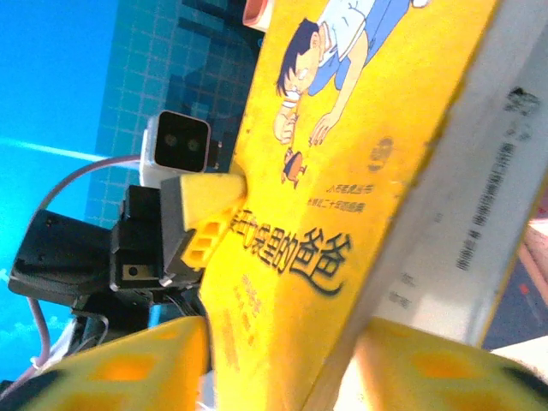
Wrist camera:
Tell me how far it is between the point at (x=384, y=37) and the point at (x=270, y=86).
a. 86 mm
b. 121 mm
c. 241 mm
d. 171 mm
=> a
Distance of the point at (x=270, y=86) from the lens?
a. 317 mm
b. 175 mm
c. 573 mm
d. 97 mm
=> b
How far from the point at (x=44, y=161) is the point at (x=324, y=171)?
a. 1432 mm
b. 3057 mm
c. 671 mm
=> c
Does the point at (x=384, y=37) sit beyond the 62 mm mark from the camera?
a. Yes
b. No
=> a
